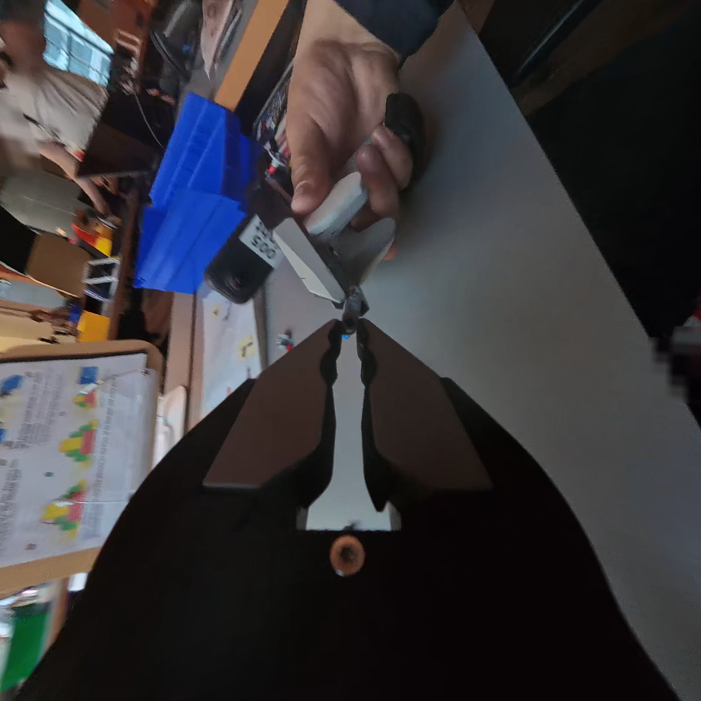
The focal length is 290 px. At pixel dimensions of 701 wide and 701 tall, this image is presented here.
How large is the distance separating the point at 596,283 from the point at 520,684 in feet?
0.531

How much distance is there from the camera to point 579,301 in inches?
5.75

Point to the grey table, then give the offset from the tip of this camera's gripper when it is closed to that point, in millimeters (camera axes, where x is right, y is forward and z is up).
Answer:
(512, 303), offset (93, 16, 12)

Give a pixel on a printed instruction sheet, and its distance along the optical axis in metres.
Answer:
(68,455), 0.425 metres

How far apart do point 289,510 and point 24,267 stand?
2102 mm

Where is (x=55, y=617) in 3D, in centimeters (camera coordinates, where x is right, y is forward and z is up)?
(-112.6, 112.3, -102.0)

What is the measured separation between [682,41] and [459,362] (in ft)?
0.876

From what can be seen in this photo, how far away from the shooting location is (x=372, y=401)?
87 millimetres

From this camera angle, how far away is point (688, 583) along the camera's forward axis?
0.358 ft

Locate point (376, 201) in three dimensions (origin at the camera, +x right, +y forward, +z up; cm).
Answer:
(1.7, 19.3, 9.8)

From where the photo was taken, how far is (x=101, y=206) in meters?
2.198

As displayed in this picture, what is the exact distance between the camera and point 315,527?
254 millimetres

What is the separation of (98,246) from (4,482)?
6.954 ft

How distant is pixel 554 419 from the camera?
0.480 feet

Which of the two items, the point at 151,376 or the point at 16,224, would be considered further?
the point at 16,224

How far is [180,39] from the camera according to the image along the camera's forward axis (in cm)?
62.5

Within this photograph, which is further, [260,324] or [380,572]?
[260,324]

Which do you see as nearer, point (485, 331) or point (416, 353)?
point (485, 331)

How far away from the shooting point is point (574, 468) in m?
0.137
